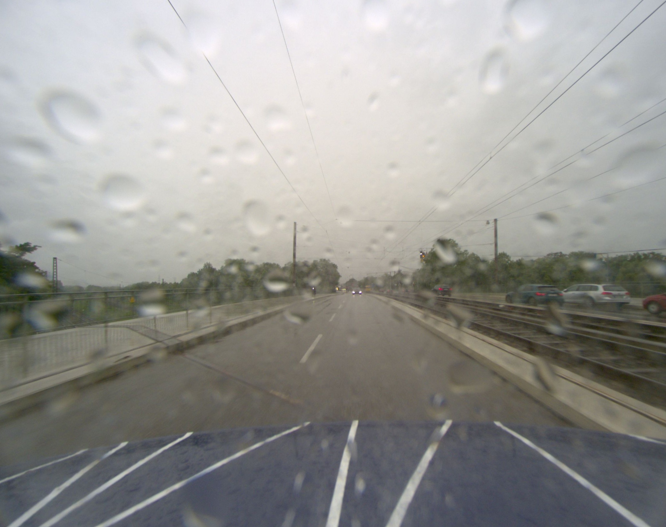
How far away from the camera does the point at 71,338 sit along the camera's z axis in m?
8.60

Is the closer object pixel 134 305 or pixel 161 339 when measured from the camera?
pixel 161 339

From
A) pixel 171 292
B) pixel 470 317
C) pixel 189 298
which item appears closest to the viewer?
pixel 470 317

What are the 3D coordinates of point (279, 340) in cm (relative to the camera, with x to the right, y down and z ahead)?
(-154, 229, 824)

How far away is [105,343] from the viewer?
767 centimetres

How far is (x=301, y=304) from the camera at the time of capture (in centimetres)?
2203

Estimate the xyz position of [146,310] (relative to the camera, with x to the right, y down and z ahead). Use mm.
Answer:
(-7875, 2032, 12476)

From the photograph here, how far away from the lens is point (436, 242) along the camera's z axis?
2972 inches

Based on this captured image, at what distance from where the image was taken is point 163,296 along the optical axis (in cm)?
1345

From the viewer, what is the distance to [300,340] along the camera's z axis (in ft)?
26.5

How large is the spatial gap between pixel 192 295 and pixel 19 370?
412 inches

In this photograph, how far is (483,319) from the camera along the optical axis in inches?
402

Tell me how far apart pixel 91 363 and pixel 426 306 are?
1529 cm

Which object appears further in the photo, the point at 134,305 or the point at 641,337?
the point at 134,305

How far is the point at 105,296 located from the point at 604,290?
24319 mm

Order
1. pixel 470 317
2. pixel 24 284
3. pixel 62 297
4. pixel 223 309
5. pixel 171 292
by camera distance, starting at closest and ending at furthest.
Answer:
pixel 62 297 → pixel 470 317 → pixel 171 292 → pixel 223 309 → pixel 24 284

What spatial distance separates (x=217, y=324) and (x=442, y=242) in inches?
2714

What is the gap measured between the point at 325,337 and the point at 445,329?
11.8ft

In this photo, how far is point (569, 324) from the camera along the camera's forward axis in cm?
899

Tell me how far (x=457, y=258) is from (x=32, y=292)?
2814 inches

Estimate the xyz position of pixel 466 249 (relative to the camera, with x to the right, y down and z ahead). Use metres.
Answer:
(35.94, -3.83, 71.41)

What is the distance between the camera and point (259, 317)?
1296 centimetres

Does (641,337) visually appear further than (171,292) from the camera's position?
No
